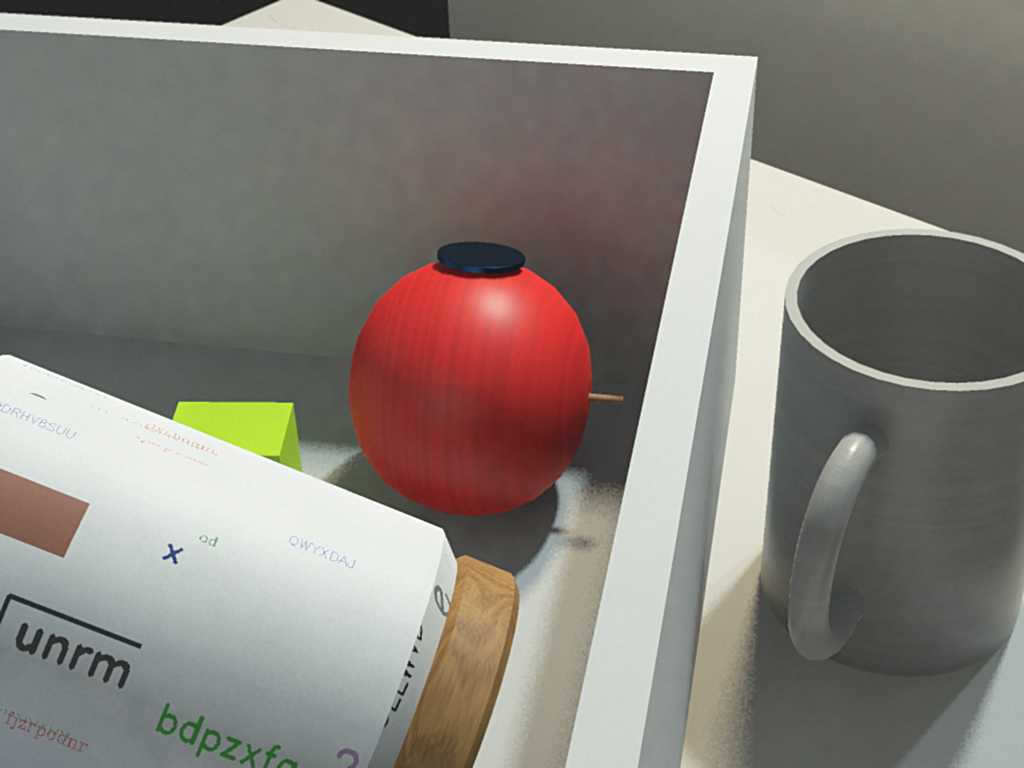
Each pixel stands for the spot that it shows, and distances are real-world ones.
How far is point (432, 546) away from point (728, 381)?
17.7 cm

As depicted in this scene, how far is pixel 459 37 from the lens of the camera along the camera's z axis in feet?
3.10

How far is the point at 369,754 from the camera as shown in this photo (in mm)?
311

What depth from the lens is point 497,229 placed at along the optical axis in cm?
51.9

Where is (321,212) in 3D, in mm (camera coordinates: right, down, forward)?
(-63, -56, 528)

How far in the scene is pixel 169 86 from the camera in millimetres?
511

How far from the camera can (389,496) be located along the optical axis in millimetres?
502

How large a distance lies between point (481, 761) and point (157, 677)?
0.432 ft

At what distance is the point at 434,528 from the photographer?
0.35 meters

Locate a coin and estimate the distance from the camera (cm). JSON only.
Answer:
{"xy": [481, 257], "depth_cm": 46.8}

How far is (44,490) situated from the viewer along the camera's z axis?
311 mm

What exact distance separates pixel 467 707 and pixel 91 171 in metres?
0.29

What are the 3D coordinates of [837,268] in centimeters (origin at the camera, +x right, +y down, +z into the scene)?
(8.9, -3.1, 43.8)

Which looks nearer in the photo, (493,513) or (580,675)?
(580,675)

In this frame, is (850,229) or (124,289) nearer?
(124,289)

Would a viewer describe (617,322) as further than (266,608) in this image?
Yes

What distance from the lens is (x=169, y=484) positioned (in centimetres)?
32.2

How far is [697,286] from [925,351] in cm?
11.0
